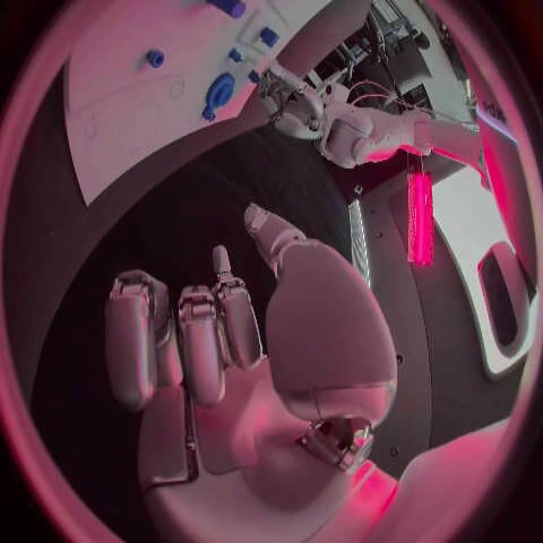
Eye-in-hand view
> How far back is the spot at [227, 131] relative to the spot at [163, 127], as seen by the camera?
9.3 in
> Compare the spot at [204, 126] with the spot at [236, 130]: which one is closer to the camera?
the spot at [204, 126]
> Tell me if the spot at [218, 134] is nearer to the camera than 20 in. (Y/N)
Y
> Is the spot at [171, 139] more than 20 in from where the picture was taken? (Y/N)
N
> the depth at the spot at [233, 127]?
15.5 in
